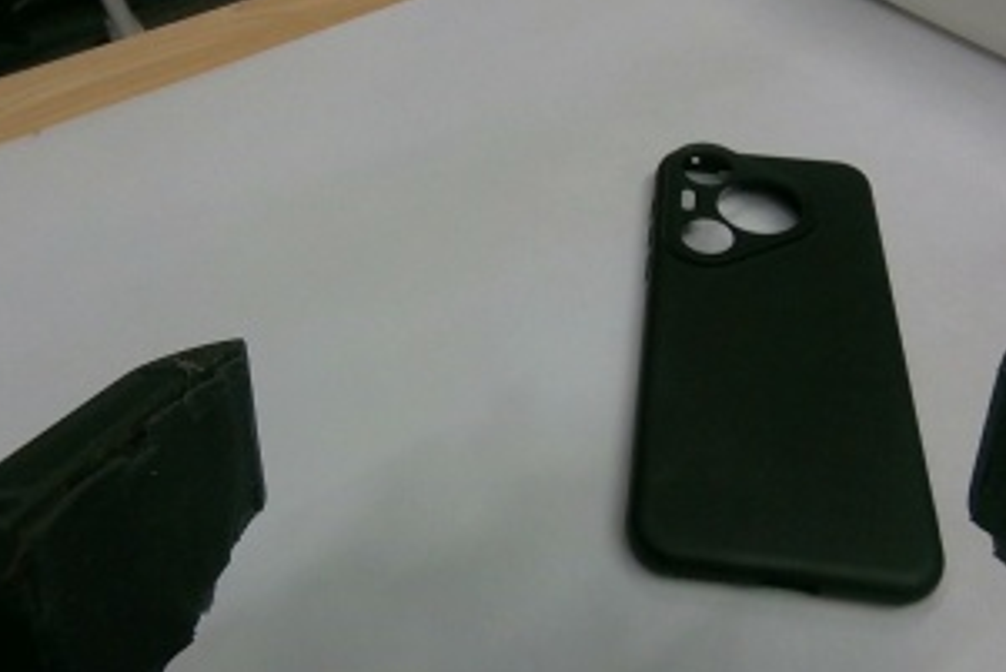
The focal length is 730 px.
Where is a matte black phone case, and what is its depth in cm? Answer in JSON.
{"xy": [780, 496], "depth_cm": 18.7}
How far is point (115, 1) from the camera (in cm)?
140.5
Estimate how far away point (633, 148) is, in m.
0.29
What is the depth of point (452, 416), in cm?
21.3
